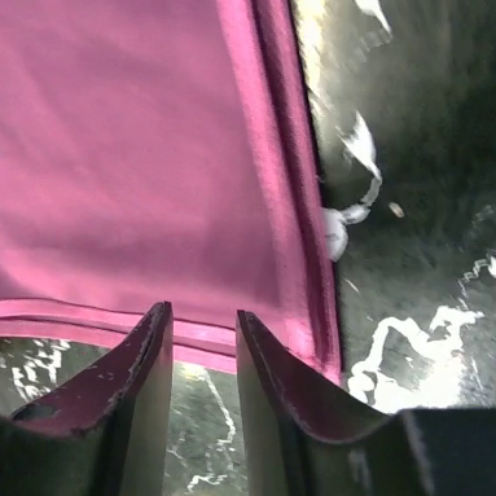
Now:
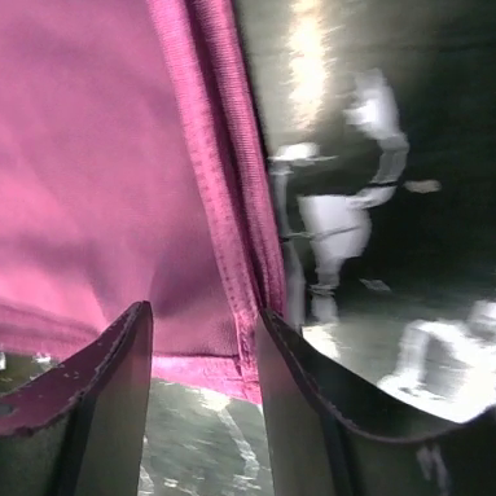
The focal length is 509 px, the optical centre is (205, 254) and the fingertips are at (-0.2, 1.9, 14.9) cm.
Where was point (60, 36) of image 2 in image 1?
[132, 57]
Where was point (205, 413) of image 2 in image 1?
[189, 382]
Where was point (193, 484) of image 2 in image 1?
[175, 445]
